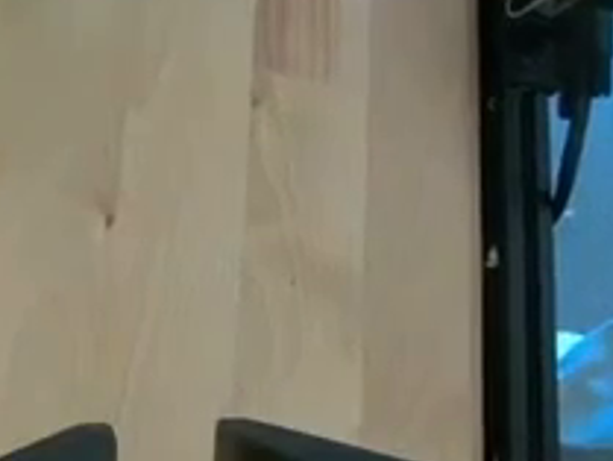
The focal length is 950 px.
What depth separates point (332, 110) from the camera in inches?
15.37

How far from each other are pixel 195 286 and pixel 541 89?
164 millimetres

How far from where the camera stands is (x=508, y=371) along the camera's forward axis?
0.376 meters

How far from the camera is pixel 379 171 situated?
390mm

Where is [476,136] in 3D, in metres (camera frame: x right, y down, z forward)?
(0.064, -0.037, 0.415)

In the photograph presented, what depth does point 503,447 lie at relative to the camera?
0.366 meters

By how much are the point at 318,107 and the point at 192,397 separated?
5.06 inches

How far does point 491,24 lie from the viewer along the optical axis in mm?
429

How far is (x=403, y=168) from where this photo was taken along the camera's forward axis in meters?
0.395

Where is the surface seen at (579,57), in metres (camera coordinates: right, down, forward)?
(0.098, -0.064, 0.402)

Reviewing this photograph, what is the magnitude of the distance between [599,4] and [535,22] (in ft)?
0.077

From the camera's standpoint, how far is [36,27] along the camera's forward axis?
349 mm

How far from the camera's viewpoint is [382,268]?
37.6cm

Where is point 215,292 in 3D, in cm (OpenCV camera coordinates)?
(-3.4, 2.2, 34.4)

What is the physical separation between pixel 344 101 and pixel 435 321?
0.093 m

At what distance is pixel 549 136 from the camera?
1.379 feet
